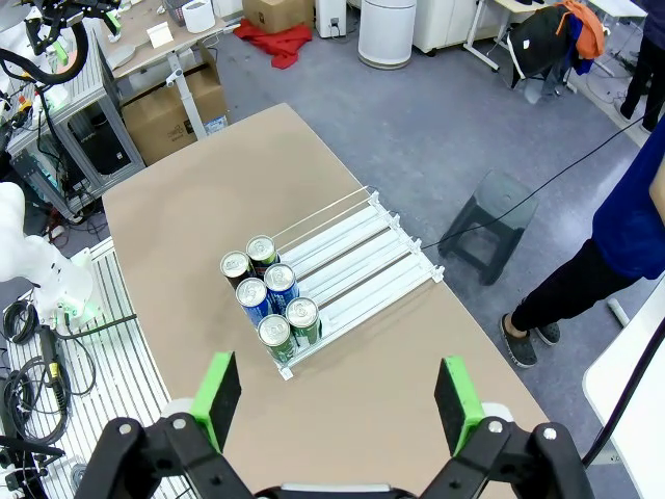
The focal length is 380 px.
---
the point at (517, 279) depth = 1.7 meters
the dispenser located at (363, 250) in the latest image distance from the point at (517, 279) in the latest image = 1.3 meters
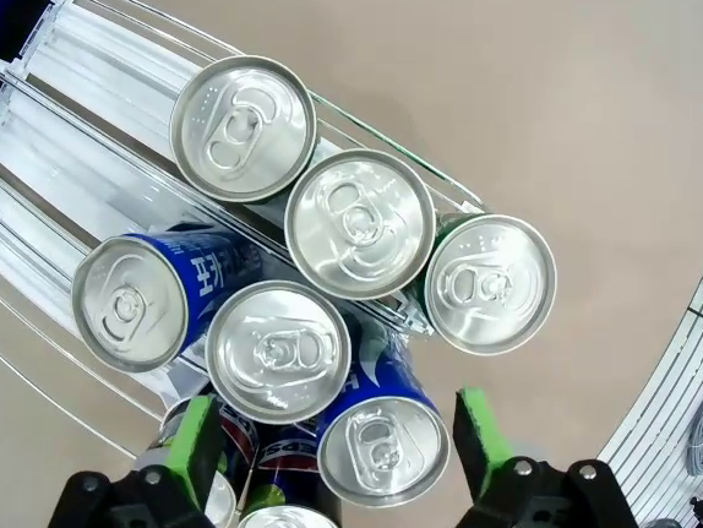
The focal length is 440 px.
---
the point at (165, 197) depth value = 0.3 meters
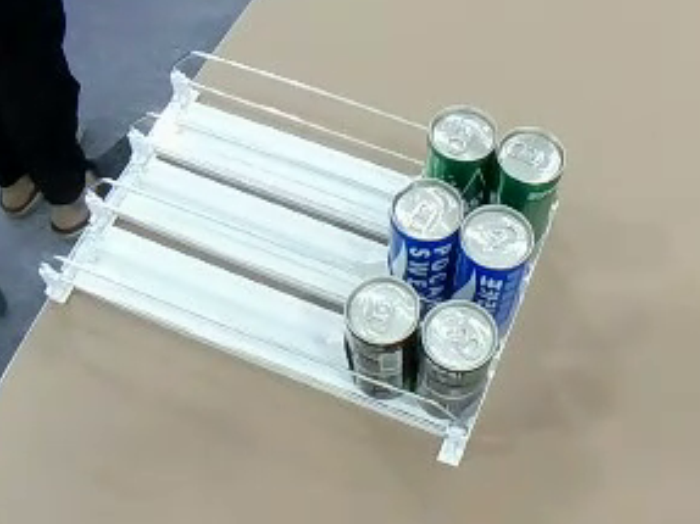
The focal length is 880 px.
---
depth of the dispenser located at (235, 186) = 0.8 meters
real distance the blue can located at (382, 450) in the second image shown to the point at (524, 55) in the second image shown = 0.3 meters
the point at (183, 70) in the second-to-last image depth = 0.3 meters
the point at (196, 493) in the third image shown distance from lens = 0.7 meters
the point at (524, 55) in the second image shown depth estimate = 0.3 meters
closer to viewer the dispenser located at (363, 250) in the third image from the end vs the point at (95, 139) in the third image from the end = the dispenser located at (363, 250) in the third image from the end
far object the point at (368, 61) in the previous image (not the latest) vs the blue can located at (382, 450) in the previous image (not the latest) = the point at (368, 61) in the previous image (not the latest)
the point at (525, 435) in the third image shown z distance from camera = 0.7 meters
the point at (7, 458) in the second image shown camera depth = 0.3 meters
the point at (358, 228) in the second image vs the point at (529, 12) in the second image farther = the point at (529, 12) in the second image
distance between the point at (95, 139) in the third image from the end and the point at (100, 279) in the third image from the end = 1.5 meters
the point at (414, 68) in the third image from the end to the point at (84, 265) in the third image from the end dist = 2.5 meters
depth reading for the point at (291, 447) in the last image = 0.7 meters
